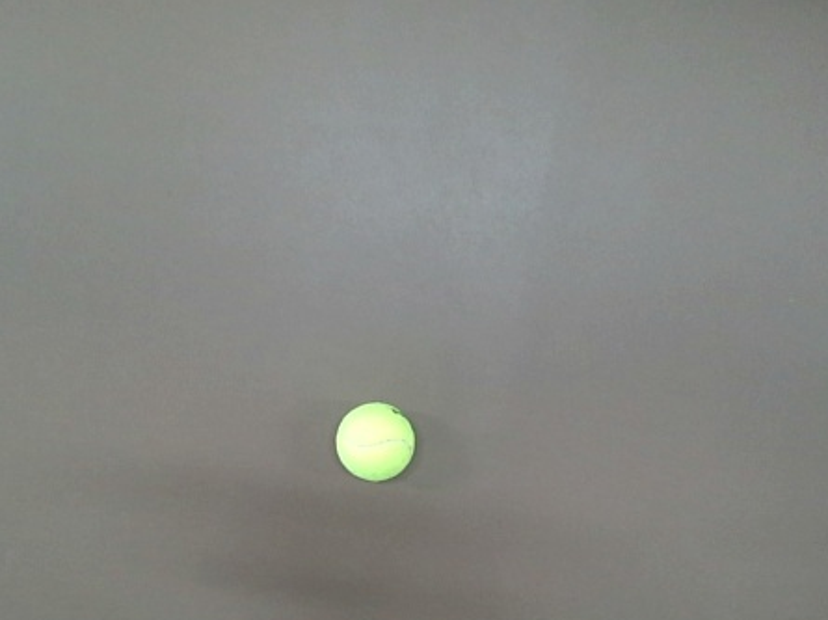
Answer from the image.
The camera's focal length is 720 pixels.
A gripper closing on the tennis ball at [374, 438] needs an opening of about 0.065 m.
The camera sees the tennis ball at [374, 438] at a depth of 0.592 m.
